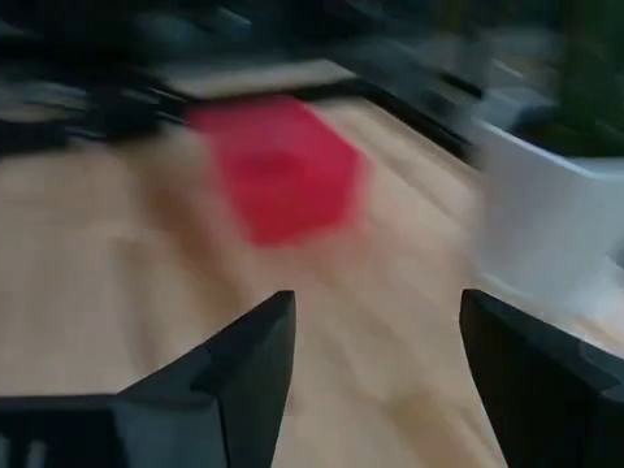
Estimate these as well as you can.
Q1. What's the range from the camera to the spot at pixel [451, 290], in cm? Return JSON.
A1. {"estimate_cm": 34.8}

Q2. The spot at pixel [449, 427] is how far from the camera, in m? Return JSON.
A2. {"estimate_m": 0.254}

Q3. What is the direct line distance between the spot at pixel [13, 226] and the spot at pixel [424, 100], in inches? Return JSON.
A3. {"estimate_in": 21.1}

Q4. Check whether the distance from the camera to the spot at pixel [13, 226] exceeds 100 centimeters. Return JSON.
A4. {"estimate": false}

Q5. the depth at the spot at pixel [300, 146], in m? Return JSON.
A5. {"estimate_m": 0.523}

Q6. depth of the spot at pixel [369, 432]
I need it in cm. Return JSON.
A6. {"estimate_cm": 25.4}

